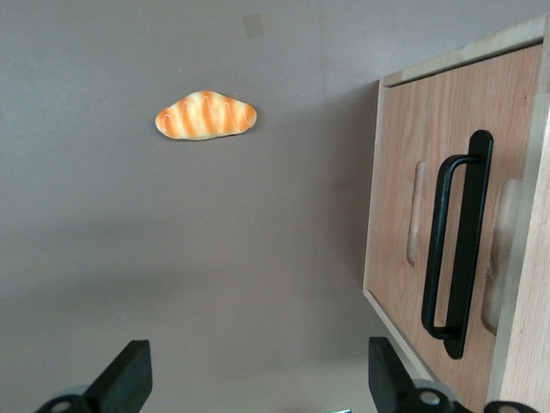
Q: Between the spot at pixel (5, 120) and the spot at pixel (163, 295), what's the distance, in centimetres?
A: About 32.8 cm
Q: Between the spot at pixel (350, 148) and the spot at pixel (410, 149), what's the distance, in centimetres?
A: About 12.8 cm
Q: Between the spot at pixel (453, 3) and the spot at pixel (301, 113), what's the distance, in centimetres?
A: About 27.0 cm
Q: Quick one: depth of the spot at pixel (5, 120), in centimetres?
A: About 51.2 cm
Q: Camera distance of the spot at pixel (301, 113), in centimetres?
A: About 54.0 cm
